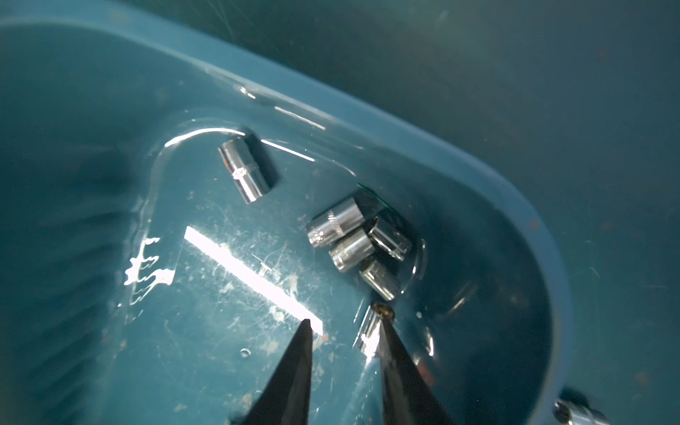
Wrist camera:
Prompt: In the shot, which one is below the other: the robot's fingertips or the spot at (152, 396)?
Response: In the shot, the spot at (152, 396) is below the robot's fingertips.

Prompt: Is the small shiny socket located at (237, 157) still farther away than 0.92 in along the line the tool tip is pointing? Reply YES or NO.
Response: YES

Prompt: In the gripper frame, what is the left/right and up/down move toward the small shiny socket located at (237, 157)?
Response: Shift 44 mm to the left and 60 mm up.

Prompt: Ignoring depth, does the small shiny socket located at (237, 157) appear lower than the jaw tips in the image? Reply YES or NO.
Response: NO.

